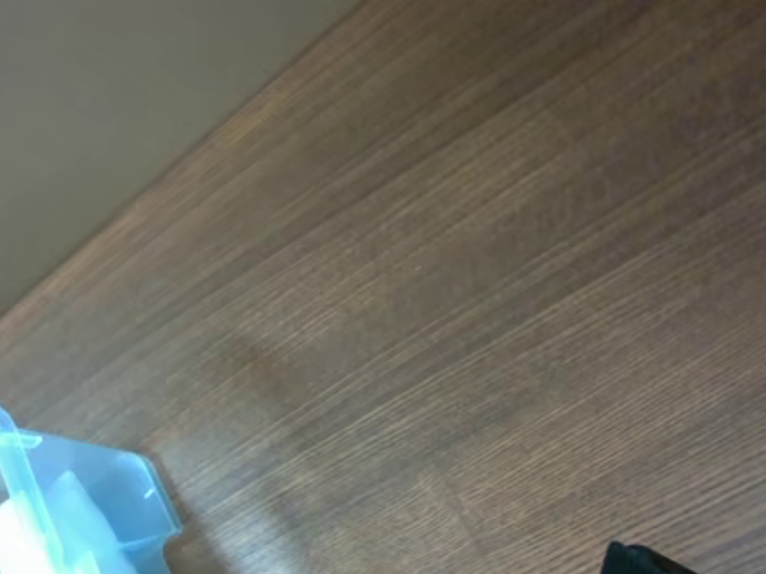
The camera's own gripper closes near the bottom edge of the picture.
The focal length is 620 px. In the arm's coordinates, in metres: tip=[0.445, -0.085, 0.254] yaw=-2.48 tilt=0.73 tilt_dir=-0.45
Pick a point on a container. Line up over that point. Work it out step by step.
Container: pixel (66, 500)
Where the gripper would land: (496, 504)
Error right in the picture ≈ -0.197 m
Error up in the picture ≈ 0.001 m
Picture right, in the arm's axes = (cos(yaw), sin(yaw)) = (cos(-2.48), sin(-2.48)) = (-0.789, -0.614)
Picture up, in the arm's axes = (-sin(yaw), cos(yaw)) = (0.614, -0.789)
Move = error right × picture right + error up × picture up = -0.197 × (-0.789, -0.614) + 0.001 × (0.614, -0.789) = (0.156, 0.120) m
Target = tip + move = (0.445, -0.085) + (0.156, 0.120) = (0.601, 0.035) m
Length of the move = √(0.156² + 0.120²) = 0.197 m
Lined up before the move (within 0.02 m)? 0.197 ≥ 0.02, so no
